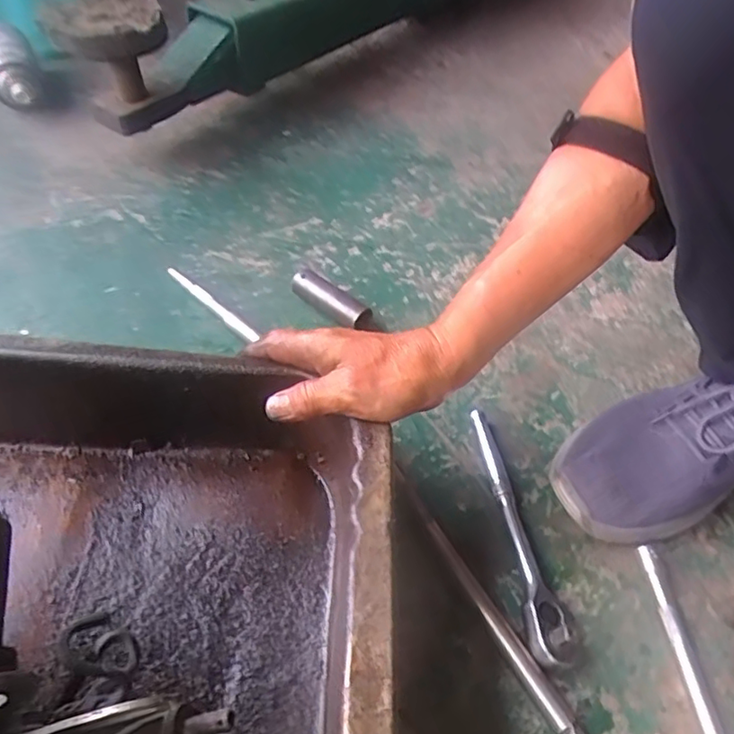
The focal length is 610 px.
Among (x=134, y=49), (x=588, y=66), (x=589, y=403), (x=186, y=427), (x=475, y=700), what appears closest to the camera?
(x=475, y=700)

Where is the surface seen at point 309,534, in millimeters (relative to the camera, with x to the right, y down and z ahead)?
(-39, 116, 418)

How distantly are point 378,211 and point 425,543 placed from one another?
40.5cm

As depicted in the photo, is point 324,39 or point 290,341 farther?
point 324,39

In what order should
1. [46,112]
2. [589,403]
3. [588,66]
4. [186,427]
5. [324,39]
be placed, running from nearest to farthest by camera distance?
[186,427], [589,403], [46,112], [324,39], [588,66]

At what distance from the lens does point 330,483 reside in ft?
1.43

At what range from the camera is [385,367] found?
358 mm

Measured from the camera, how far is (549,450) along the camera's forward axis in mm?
489

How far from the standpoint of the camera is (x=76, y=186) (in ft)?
2.17

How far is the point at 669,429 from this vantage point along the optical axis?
43.9cm

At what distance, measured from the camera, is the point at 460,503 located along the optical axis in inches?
17.69

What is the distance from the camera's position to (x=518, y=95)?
2.970 ft

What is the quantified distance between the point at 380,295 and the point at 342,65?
561 mm

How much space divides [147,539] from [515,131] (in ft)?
2.36

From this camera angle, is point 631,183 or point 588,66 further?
point 588,66

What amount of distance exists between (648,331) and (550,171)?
0.889ft

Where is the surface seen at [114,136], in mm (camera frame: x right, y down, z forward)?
(-292, -267, 702)

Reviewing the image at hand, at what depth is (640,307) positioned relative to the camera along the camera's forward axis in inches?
24.19

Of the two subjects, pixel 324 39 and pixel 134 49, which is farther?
pixel 324 39

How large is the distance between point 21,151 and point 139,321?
0.33m

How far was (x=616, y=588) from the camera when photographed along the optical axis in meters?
0.42

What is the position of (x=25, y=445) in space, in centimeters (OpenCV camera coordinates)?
(-24.8, 5.7, 44.0)

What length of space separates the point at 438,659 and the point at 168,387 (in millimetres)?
243
